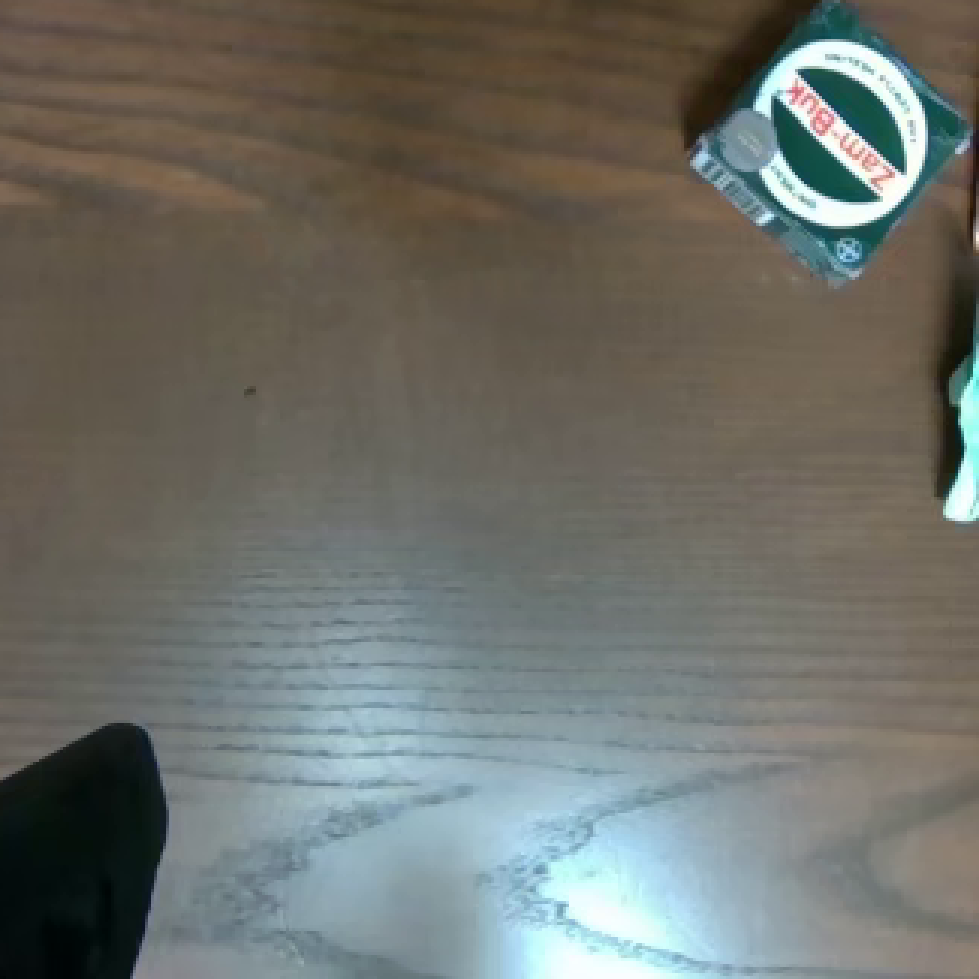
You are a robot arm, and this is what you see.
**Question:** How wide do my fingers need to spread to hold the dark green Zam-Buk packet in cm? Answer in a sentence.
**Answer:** A gripper closing on the dark green Zam-Buk packet needs an opening of about 6.1 cm.

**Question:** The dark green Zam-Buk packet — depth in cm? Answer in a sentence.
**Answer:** The depth of the dark green Zam-Buk packet is 29.7 cm.

